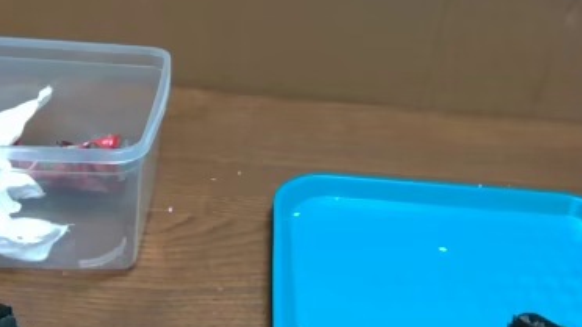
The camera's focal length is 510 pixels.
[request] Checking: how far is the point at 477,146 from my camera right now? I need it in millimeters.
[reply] 562 millimeters
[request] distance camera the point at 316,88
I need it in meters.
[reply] 0.606 meters
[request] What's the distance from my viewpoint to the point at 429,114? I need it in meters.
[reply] 0.618 meters
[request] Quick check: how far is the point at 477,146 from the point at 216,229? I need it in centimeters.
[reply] 32.0 centimeters
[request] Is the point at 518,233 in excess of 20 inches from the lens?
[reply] nope
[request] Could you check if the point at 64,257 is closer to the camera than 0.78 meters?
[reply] yep
